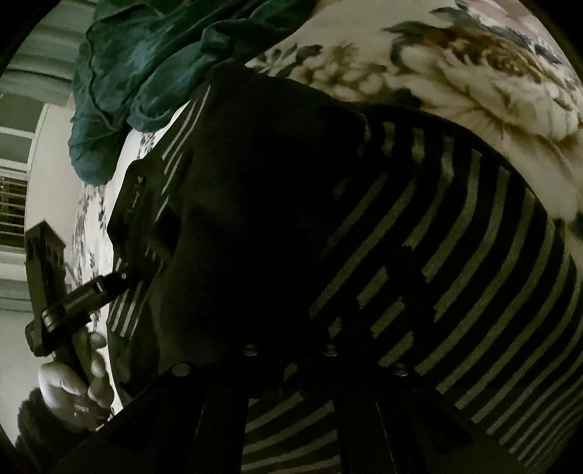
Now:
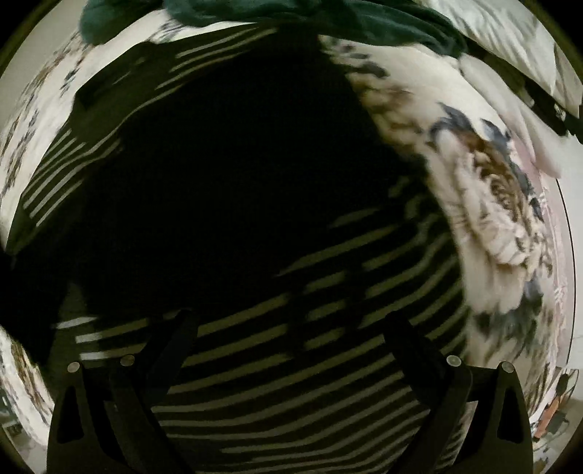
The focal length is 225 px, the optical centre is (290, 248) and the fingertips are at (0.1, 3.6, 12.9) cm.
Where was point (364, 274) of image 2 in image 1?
[413, 253]
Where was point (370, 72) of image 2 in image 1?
[306, 56]
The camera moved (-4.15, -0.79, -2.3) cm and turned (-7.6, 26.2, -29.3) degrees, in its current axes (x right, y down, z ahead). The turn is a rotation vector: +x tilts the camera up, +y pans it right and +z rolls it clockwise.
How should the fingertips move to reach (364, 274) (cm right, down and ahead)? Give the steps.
Same point in image 1: (413, 253)
Lens distortion: significant, but it mostly cancels in the depth
Corrected for the turn = (413, 253) rotated by (7.6, -26.2, 29.3) degrees = (295, 253)
Disparity in x = 295 − 364 = -69 px
Pixels from centre = 295 − 290 = 5 px
Depth = (focal length × move right − pixels from centre × move ahead) / disparity = (225 × (-4.15) − 5 × (-2.3)) / (-69) = (-933.75 − (-11.5)) / (-69) = -922.25 / (-69) = 13.4 cm
Right of the camera ≈ 4.6 cm
Down from the camera ≈ 1.6 cm
Offset = (right, down, depth) − fingertips = (4.6, 1.6, 13.4) − (0.1, 3.6, 12.9) = (4.5, -2.0, 0.5) cm
Would the fingertips close on that exact spot? no
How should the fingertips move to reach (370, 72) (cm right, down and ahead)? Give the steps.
Same point in image 1: (306, 56)
Lens distortion: too large to triangulate
Depth by eye ≈ 16.9 cm
Right of the camera ≈ 8.4 cm
Down from the camera ≈ -18.4 cm
Offset = (right, down, depth) − fingertips = (8.4, -18.4, 16.9) − (0.1, 3.6, 12.9) = (8.3, -22.0, 4.0) cm
Would the fingertips close on that exact spot? no
